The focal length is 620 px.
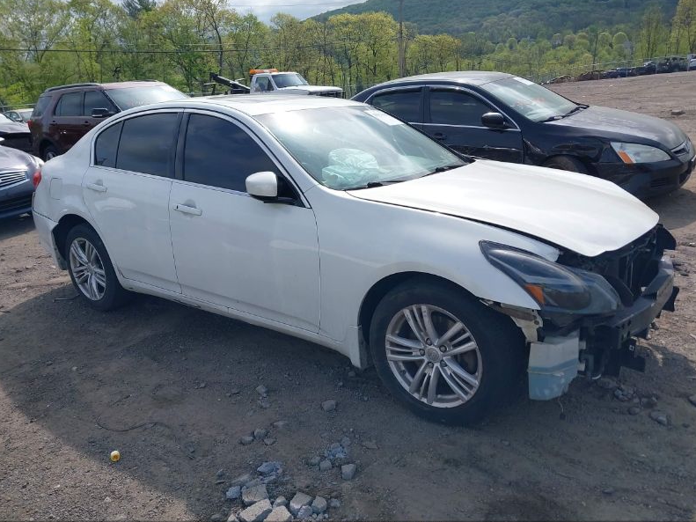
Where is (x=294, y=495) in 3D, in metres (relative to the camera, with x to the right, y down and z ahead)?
(-0.25, 1.10, 2.93)

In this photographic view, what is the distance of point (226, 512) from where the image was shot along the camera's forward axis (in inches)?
113

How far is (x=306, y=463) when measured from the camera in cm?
315

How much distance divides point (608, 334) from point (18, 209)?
8411mm

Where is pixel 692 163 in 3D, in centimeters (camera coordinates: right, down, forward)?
(401, -113, 717)

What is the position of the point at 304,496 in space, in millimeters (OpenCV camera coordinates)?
(-203, 1087, 2883)

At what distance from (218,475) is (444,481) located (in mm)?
1119

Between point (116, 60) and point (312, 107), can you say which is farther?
point (116, 60)

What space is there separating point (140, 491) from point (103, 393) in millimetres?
1182

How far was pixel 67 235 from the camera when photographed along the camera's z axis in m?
5.40

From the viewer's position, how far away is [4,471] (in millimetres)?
3316

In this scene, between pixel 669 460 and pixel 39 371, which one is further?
pixel 39 371

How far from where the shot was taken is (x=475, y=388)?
315 centimetres

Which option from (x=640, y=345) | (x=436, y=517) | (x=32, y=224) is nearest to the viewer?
(x=436, y=517)

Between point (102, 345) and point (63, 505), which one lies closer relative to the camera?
point (63, 505)

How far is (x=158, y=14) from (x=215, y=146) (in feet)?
220

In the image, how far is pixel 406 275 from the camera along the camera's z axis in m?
3.29

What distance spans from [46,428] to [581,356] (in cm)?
305

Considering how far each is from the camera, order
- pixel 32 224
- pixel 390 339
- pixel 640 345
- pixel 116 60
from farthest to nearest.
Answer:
pixel 116 60 > pixel 32 224 > pixel 640 345 > pixel 390 339

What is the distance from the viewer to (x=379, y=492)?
289cm

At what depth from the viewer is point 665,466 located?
2.92 metres

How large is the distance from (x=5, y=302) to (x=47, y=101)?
805 centimetres

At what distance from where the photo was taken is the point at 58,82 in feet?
188
